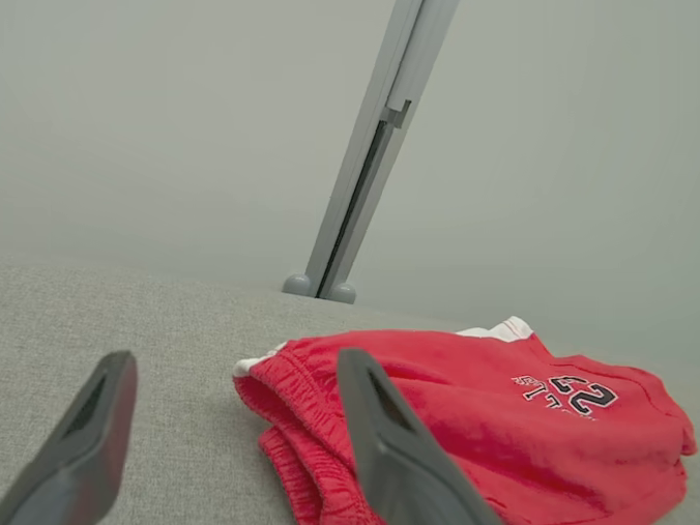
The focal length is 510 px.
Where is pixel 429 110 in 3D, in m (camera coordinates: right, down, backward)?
(0.096, -0.191, -0.705)

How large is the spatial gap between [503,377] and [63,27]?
0.571m

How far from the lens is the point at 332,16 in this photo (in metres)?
0.625

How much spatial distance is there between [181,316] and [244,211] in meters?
0.388

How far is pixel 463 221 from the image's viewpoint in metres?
0.790

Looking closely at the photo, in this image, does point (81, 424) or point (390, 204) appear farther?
point (390, 204)

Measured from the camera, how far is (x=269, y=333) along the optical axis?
33.8 cm

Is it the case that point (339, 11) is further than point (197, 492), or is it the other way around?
point (339, 11)

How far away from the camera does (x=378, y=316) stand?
0.440 metres

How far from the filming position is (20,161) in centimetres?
59.2

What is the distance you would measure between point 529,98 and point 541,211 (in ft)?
0.538

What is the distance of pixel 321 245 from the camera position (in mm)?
757

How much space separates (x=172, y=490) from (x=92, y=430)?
0.139 meters

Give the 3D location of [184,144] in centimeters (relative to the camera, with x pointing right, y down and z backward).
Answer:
(-20.6, -15.0, -63.9)

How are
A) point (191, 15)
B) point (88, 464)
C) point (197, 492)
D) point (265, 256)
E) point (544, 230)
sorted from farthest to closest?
point (544, 230) → point (265, 256) → point (191, 15) → point (197, 492) → point (88, 464)

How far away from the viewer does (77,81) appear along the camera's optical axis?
57.5 centimetres

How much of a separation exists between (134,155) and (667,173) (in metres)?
0.739

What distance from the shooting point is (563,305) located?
0.901 m

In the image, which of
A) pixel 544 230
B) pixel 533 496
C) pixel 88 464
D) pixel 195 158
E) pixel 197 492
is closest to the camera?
pixel 88 464

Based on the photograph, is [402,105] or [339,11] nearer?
[339,11]

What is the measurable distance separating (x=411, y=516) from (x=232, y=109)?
24.74 inches

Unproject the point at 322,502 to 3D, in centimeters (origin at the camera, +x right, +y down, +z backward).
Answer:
(-1.0, 9.5, -19.5)

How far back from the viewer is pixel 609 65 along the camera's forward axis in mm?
736
